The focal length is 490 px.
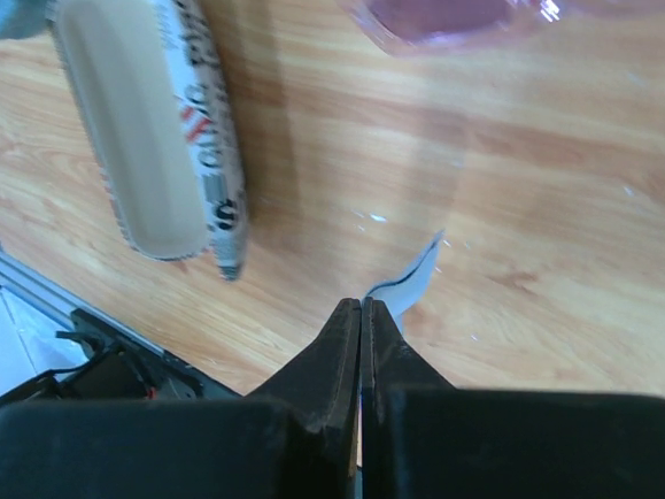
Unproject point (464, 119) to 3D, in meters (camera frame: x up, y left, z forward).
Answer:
(0.054, -0.055, 0.203)

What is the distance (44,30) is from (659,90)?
1.242 feet

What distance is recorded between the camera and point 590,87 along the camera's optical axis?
0.555 feet

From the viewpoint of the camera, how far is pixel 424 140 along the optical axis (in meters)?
0.218

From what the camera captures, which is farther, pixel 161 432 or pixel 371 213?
pixel 371 213

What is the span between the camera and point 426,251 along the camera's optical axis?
0.243 metres

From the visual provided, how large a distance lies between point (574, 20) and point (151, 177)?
0.775 ft

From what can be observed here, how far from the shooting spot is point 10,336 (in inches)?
28.66

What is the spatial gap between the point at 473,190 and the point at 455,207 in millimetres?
13

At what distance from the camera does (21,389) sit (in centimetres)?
45.1

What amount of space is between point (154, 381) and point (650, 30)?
485mm

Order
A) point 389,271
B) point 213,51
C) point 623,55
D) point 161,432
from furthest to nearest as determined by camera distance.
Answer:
point 389,271 > point 213,51 > point 623,55 > point 161,432

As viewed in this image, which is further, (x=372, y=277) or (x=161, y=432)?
(x=372, y=277)

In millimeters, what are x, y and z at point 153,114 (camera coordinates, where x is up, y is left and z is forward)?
(76, 100, 282)

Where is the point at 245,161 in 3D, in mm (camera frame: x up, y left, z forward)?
(52, 51, 294)

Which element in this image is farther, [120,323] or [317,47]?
[120,323]

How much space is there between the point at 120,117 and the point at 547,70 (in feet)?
0.729

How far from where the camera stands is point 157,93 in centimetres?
27.7

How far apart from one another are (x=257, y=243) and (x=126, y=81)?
0.388 ft

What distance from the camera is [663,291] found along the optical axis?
0.605ft

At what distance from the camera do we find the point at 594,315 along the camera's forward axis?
20.6cm

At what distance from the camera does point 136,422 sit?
34mm

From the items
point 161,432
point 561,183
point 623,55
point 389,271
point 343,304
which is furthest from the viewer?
point 389,271
